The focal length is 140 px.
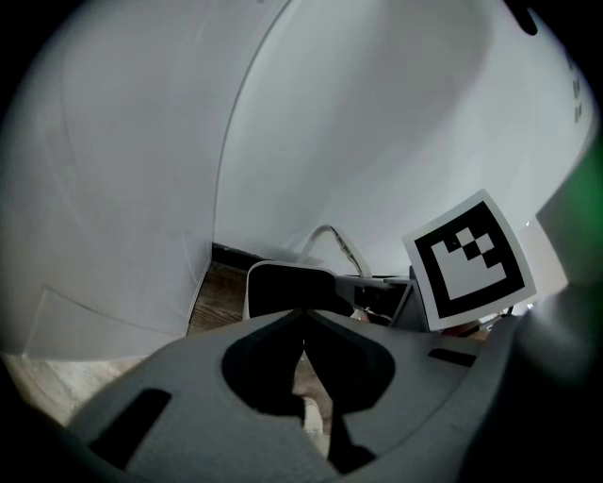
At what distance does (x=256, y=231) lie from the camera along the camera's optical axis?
329mm

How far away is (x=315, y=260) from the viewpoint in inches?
16.64

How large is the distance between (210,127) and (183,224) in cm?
13.1

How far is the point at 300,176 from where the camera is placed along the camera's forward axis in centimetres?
23.0

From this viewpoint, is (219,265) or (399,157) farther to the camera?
(219,265)

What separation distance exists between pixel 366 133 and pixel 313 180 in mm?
113

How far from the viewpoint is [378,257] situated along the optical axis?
0.406 m

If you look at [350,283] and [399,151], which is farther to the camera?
[399,151]

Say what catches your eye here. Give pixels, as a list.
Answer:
- bucket (284,287)

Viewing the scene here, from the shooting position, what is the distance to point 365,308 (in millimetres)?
133

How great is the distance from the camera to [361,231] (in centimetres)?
32.6

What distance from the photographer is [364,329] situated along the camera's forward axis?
0.070 meters

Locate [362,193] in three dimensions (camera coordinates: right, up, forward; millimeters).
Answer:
(115, 90, 250)

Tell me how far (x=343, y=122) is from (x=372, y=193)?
0.140 m

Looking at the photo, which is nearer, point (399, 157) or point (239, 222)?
point (399, 157)

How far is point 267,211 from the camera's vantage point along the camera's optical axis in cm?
28.6

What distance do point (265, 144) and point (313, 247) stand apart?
26.4 cm

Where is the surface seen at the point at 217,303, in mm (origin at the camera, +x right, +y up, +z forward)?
(-246, -182, 358)
